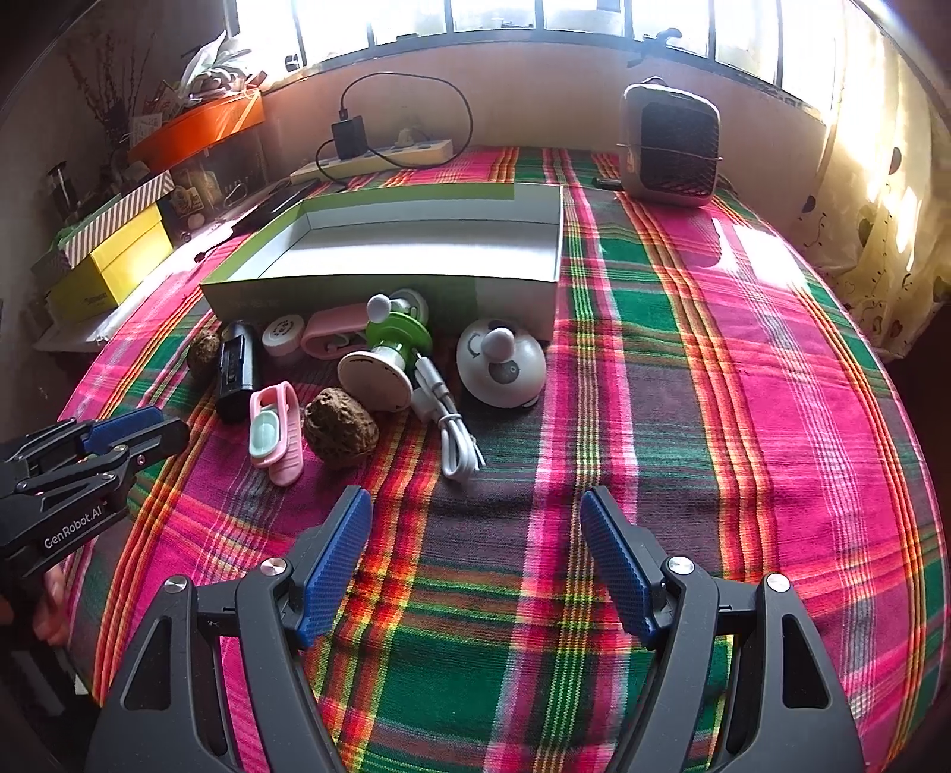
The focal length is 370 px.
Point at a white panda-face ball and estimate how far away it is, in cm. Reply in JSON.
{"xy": [500, 361], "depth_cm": 14.8}
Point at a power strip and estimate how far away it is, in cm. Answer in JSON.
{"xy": [424, 154], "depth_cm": 42.3}
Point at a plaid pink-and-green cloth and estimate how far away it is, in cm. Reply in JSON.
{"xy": [711, 387], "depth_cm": 15.5}
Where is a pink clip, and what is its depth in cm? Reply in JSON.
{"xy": [282, 404], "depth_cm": 14.3}
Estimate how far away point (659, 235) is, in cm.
26.0
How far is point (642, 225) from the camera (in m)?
0.274
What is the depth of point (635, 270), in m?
0.223
